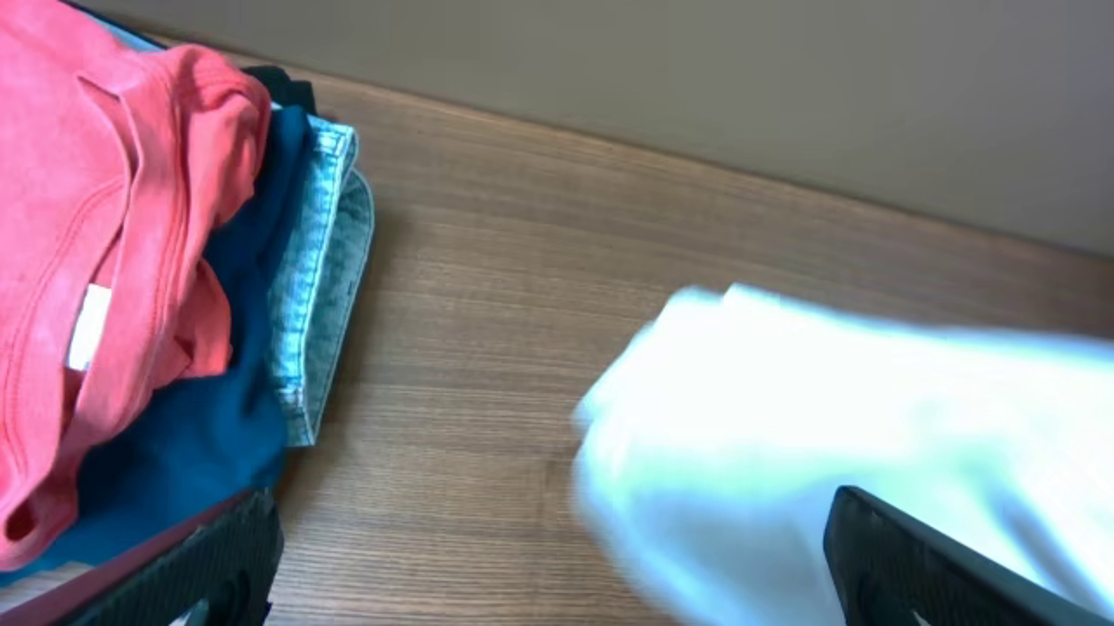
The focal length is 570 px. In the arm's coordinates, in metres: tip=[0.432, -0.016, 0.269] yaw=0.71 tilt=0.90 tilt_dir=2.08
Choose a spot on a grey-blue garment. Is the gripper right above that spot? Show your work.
Grey-blue garment: at (315, 286)
Where the gripper would land: (441, 547)
Error right in the image ≈ -0.085 m
Error up in the image ≈ 0.131 m
Image right, in the arm's axes = (cos(yaw), sin(yaw)) = (cos(0.71), sin(0.71)) = (0.758, 0.652)
Image up, in the arm's axes = (-sin(yaw), cos(yaw)) = (-0.652, 0.758)
Move = error right × image right + error up × image up = -0.085 × (0.758, 0.652) + 0.131 × (-0.652, 0.758) = (-0.150, 0.044) m
Target = tip + move = (0.432, -0.016) + (-0.150, 0.044) = (0.282, 0.028) m
Length of the move = √((-0.150)² + 0.044²) = 0.156 m
Lined up (within 0.02 m)? 0.156 ≥ 0.02, so no
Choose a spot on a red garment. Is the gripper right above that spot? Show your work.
Red garment: at (133, 127)
Where the gripper would land: (441, 547)
Error right in the image ≈ -0.152 m
Error up in the image ≈ 0.156 m
Image right, in the arm's axes = (cos(yaw), sin(yaw)) = (cos(0.71), sin(0.71)) = (0.758, 0.652)
Image up, in the arm's axes = (-sin(yaw), cos(yaw)) = (-0.652, 0.758)
Move = error right × image right + error up × image up = -0.152 × (0.758, 0.652) + 0.156 × (-0.652, 0.758) = (-0.217, 0.019) m
Target = tip + move = (0.432, -0.016) + (-0.217, 0.019) = (0.215, 0.003) m
Length of the move = √((-0.217)² + 0.019²) = 0.218 m
Lined up (within 0.02 m)? 0.218 ≥ 0.02, so no
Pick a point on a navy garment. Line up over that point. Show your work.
Navy garment: at (199, 451)
Where the gripper would land: (441, 547)
Error right in the image ≈ -0.121 m
Error up in the image ≈ 0.038 m
Image right, in the arm's axes = (cos(yaw), sin(yaw)) = (cos(0.71), sin(0.71)) = (0.758, 0.652)
Image up, in the arm's axes = (-sin(yaw), cos(yaw)) = (-0.652, 0.758)
Move = error right × image right + error up × image up = -0.121 × (0.758, 0.652) + 0.038 × (-0.652, 0.758) = (-0.116, -0.050) m
Target = tip + move = (0.432, -0.016) + (-0.116, -0.050) = (0.316, -0.066) m
Length of the move = √((-0.116)² + (-0.050)²) = 0.126 m
Lined up before moving (within 0.02 m)? 0.126 ≥ 0.02, so no
